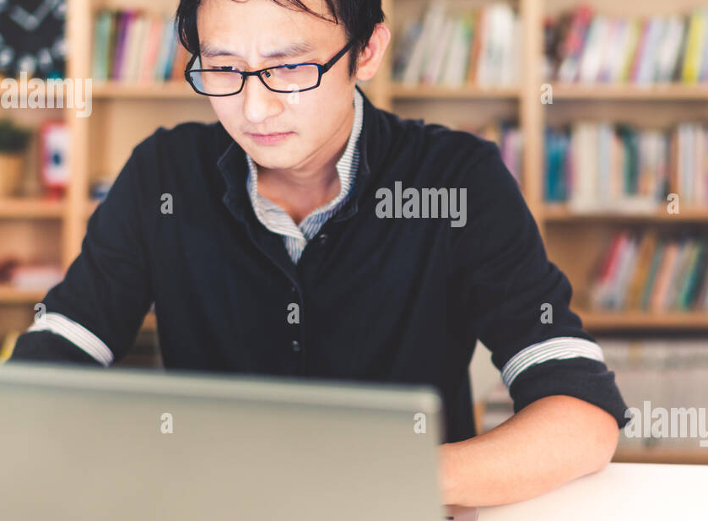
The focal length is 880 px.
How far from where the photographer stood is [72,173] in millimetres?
2959

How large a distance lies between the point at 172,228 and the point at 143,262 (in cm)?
7

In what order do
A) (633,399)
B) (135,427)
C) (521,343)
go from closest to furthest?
(135,427)
(521,343)
(633,399)

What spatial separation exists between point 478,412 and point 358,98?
564 millimetres

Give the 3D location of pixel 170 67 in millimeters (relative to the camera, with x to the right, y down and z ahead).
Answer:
(-610, -641, 2964)

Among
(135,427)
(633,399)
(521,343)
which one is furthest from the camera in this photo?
(633,399)

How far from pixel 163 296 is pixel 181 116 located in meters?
1.96

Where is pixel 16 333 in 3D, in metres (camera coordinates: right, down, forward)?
(-1.18, 0.25, 3.19)

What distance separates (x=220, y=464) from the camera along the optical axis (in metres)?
0.46

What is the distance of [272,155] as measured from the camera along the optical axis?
3.68 feet

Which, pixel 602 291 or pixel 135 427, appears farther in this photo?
pixel 602 291

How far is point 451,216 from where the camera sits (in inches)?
48.4

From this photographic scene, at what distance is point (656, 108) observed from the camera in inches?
117

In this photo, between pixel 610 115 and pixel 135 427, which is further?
pixel 610 115

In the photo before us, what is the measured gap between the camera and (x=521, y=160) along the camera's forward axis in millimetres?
2841

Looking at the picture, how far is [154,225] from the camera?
128cm

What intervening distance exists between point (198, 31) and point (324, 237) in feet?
1.04

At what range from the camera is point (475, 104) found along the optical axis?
3.02 metres

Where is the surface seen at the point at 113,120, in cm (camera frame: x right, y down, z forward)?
(-84, -49, 316)

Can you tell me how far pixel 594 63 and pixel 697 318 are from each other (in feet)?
2.95

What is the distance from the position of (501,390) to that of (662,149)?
0.96m

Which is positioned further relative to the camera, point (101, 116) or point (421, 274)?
point (101, 116)

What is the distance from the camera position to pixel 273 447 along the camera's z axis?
45 centimetres
